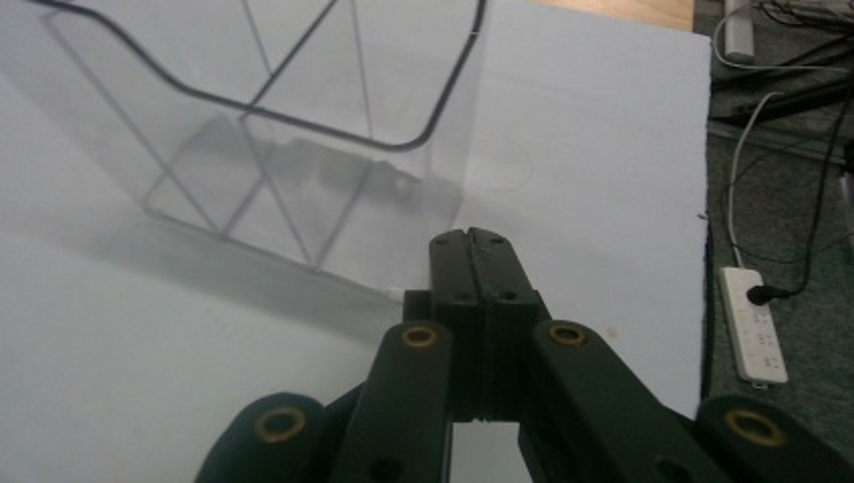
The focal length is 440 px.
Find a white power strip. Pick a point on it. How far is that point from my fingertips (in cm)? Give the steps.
Where the fingertips would meet: pixel (460, 266), depth ≈ 11.2 cm
White power strip: pixel (760, 363), depth ≈ 77.0 cm
Ahead = object depth - fingertip depth = 77.0 - 11.2 = 65.8 cm
Right of the fingertips ≈ 58.4 cm
Down from the fingertips ≈ 21.1 cm
Straight-line distance = sqrt(ahead^2 + right^2 + down^2) = sqrt(65.8^2 + 58.4^2 + 21.1^2) = 90.5 cm
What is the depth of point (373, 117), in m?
0.215
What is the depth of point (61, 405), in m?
0.147
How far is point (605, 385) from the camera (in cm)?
6.0
